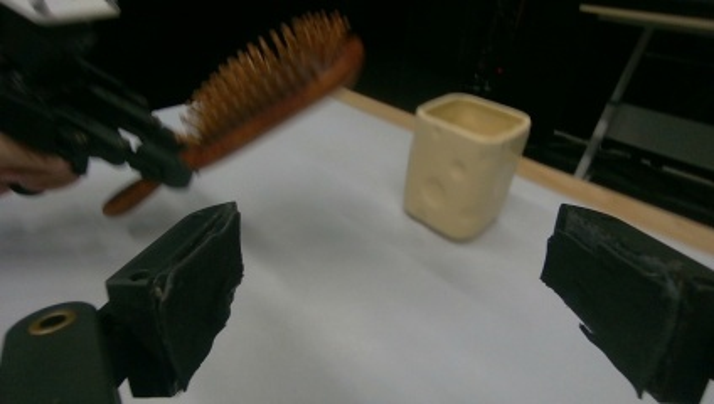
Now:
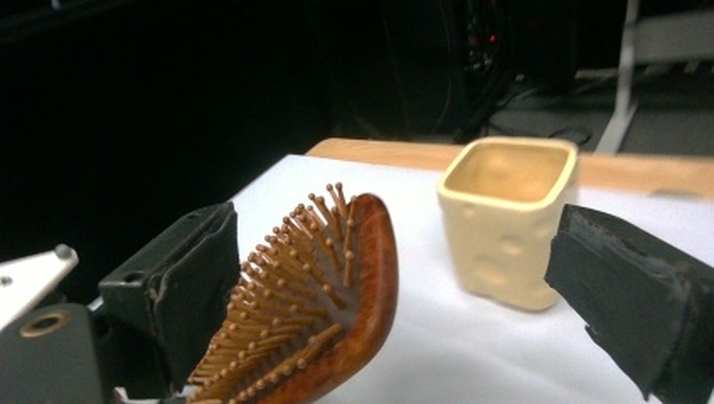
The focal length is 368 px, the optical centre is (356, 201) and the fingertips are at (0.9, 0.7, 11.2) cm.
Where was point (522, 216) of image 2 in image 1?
[475, 146]
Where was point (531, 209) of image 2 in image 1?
[483, 142]
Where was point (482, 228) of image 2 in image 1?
[441, 151]
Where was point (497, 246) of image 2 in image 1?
[447, 170]
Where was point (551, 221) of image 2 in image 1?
[494, 158]
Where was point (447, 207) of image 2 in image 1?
[419, 129]
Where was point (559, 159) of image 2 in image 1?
[515, 124]
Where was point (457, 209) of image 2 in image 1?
[427, 130]
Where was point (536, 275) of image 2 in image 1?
[469, 204]
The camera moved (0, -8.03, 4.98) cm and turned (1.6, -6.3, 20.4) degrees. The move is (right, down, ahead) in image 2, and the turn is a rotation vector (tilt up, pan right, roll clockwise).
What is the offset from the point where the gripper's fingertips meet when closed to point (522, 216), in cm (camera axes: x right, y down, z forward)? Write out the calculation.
Match in image 1: (475, 146)
Lens distortion: small
Without the rotation = (475, 146) rotated by (-1.6, 6.3, -20.4) degrees = (494, 108)
Parallax in y = 108 - 216 = -108 px
Pixels from centre = 108 - 201 = -93 px
Depth = (focal length · move down - pixels from centre · move ahead) / parallax = (368 · (-8.03) - (-93) · 4.98) / (-108) = (-2955.04 - (-463.14)) / (-108) = -2491.9 / (-108) = 23.1 cm
Right of the camera = (x - centre x) · depth / focal length = (522 - 356) · 23.1 / 368 = 10.4 cm
Down from the camera = (y - centre y) · depth / focal length = (216 - 201) · 23.1 / 368 = 0.9 cm
Offset = (right, down, depth) - fingertips = (10.4, 0.9, 23.1) - (0.9, 0.7, 11.2) = (9.5, 0.2, 11.9) cm
Would the fingertips close on that exact spot? no
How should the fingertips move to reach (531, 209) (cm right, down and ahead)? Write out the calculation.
Match in image 1: (483, 142)
Lens distortion: small
Without the rotation = (483, 142) rotated by (-1.6, 6.3, -20.4) degrees = (500, 101)
Parallax in y = 101 - 209 = -108 px
Pixels from centre = 101 - 201 = -100 px
Depth = (focal length · move down - pixels from centre · move ahead) / parallax = (368 · (-8.03) - (-100) · 4.98) / (-108) = (-2955.04 - (-498)) / (-108) = -2457.04 / (-108) = 22.8 cm
Right of the camera = (x - centre x) · depth / focal length = (531 - 356) · 22.8 / 368 = 10.8 cm
Down from the camera = (y - centre y) · depth / focal length = (209 - 201) · 22.8 / 368 = 0.5 cm
Offset = (right, down, depth) - fingertips = (10.8, 0.5, 22.8) - (0.9, 0.7, 11.2) = (9.9, -0.2, 11.6) cm
Would the fingertips close on that exact spot? no
